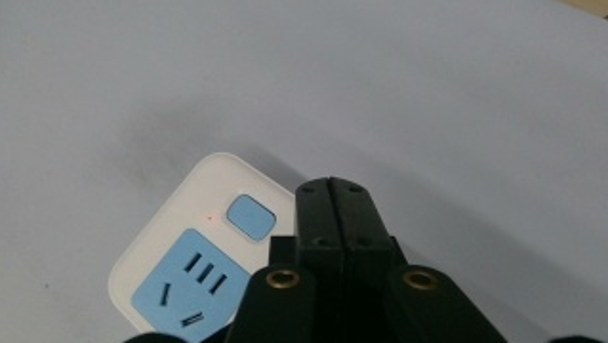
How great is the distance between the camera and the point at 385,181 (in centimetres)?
17.3

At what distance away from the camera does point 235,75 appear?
0.21m

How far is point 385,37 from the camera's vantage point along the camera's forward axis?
199mm

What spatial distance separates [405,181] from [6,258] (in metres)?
0.19

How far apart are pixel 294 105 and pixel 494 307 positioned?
0.381 feet

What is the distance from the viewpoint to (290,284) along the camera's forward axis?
7.0 cm

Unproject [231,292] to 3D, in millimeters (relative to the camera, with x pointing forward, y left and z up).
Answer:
(137, 24, -41)

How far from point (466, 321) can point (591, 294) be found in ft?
0.38

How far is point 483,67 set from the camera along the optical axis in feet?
0.60

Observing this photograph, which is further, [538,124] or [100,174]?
[100,174]

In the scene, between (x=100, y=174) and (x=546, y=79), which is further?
(x=100, y=174)

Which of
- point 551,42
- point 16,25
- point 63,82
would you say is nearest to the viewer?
point 551,42

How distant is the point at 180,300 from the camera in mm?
140

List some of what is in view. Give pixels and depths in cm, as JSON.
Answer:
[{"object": "button", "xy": [252, 216], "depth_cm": 14.6}]

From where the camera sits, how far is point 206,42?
21.8 centimetres

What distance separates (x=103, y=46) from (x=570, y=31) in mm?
234

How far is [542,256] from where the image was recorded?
15.3 cm

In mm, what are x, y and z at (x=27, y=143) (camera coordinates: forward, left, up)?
(216, 149, 15)
